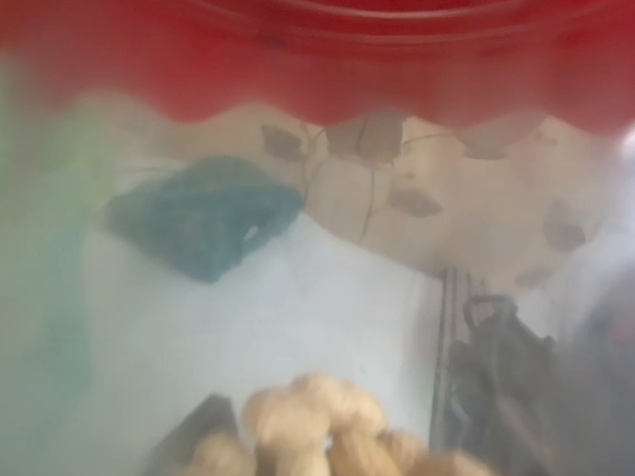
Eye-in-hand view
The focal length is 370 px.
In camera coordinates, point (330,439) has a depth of 8.5 centimeters.
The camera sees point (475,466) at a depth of 7.2 centimeters.
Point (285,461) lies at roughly 7.7 centimeters from the camera.
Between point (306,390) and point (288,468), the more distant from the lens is point (306,390).
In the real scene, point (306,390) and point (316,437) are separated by 1.3 centimeters, point to point.
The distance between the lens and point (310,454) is 7.7 centimeters.
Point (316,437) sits 8.4 centimeters from the camera.
